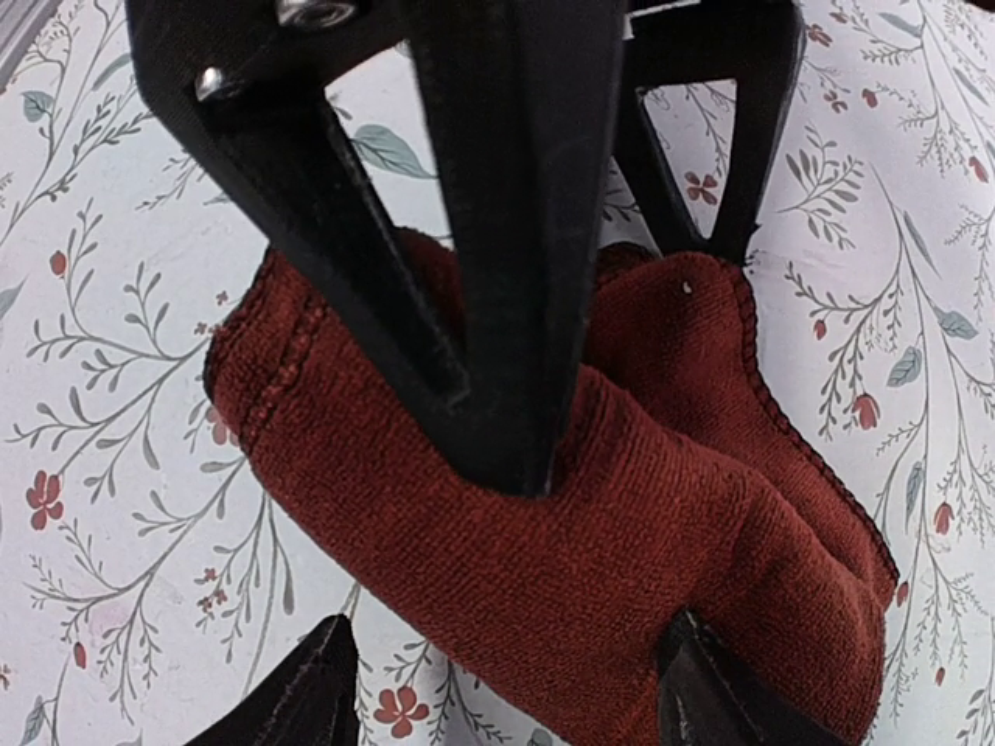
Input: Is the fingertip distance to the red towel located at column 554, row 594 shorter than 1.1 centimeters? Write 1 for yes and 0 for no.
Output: 0
